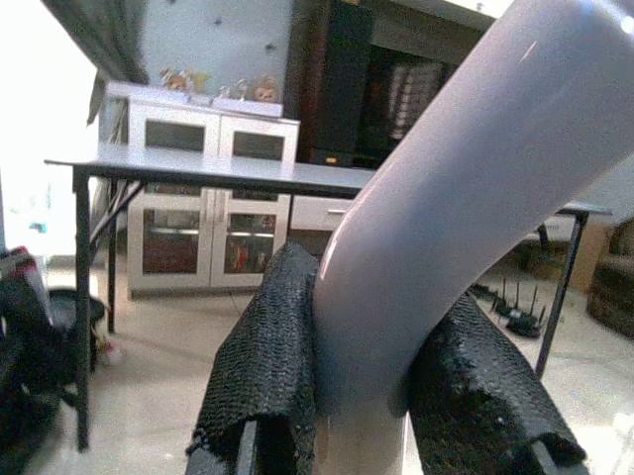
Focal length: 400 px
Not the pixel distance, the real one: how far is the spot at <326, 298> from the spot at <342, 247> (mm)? Approx. 9 mm.
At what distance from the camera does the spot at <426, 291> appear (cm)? Approx. 6.1 cm.
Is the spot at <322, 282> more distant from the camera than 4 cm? Yep.
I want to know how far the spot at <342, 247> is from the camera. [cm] Approx. 6.7 cm.
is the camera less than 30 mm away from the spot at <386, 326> Nope.
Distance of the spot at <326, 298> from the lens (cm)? Approx. 6.8 cm.
